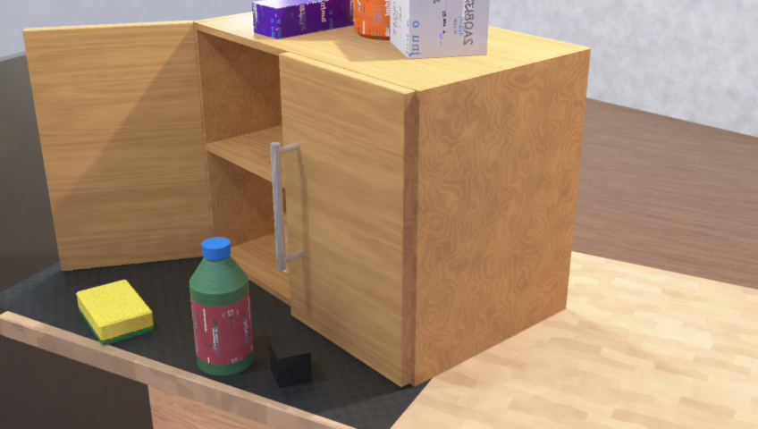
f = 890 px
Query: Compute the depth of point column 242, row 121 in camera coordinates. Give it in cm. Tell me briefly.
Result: Looks like 121.1 cm.
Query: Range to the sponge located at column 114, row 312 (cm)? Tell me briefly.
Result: Roughly 105.9 cm from the viewpoint.
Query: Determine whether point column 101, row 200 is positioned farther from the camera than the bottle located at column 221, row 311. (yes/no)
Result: Yes
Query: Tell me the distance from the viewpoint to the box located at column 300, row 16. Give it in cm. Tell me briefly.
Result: Looks like 104.5 cm.
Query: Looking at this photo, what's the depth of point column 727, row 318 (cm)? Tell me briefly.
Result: Close to 110.0 cm.
